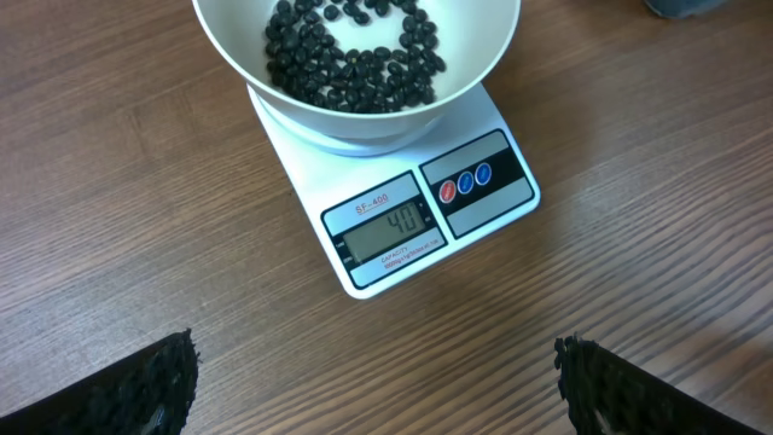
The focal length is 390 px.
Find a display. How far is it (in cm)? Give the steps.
Pixel: (399, 224)
Endpoints: (349, 250), (419, 214)
Size in pixels = sqrt((419 - 349)^2 + (250 - 214)^2) = 79 px
Physical size: about 5.1 cm
Depth = focal length * physical size / size in pixels = 390 * 5.1 / 79 = 25.2 cm
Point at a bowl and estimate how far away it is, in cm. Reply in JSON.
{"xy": [476, 23], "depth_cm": 23.5}
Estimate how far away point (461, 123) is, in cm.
27.1
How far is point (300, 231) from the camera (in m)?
0.266
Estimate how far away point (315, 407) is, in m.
0.243
